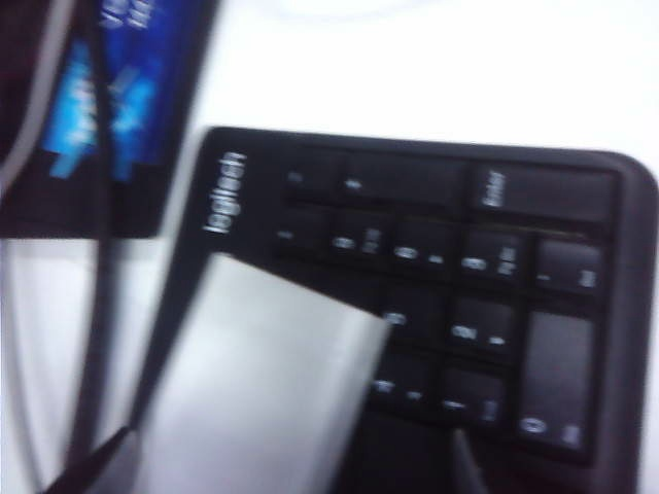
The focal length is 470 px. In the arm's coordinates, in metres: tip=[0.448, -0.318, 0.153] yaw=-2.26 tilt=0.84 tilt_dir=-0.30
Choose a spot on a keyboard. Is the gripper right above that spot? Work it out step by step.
Keyboard: at (505, 259)
Spot straight below the gripper: (307, 431)
Error right in the image ≈ 0.041 m
Error up in the image ≈ 0.043 m
Image right, in the arm's axes = (cos(yaw), sin(yaw)) = (cos(-2.26), sin(-2.26)) = (-0.636, -0.772)
Image up, in the arm's axes = (-sin(yaw), cos(yaw)) = (0.772, -0.636)
Move = error right × image right + error up × image up = 0.041 × (-0.636, -0.772) + 0.043 × (0.772, -0.636) = (0.007, -0.059) m
New position = tip + move = (0.448, -0.318) + (0.007, -0.059) = (0.455, -0.377) m
Length of the move = √(0.007² + (-0.059)²) = 0.059 m
Lined up (within 0.02 m)? 0.059 ≥ 0.02, so no
